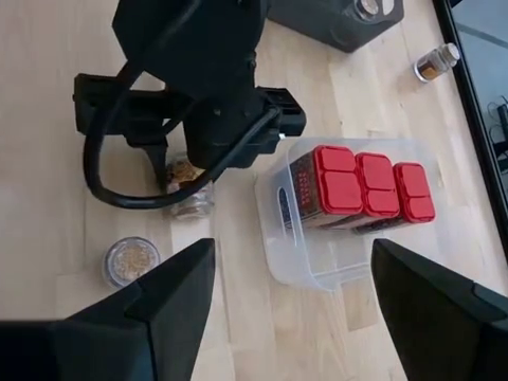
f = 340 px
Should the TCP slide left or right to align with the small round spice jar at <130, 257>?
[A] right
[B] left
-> [B]
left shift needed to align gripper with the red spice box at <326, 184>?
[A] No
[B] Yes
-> [A]
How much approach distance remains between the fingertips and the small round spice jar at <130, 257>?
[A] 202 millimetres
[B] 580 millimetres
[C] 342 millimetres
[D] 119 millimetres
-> [D]
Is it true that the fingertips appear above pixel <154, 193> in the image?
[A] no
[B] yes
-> [A]
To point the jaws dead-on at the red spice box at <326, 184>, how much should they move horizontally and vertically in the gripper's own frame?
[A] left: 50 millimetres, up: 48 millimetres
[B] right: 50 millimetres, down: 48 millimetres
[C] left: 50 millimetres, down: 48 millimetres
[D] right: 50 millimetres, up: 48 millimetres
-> [B]
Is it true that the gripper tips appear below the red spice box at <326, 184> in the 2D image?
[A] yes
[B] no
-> [A]
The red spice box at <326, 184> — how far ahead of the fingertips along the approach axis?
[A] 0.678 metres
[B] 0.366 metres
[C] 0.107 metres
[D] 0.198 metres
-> [D]
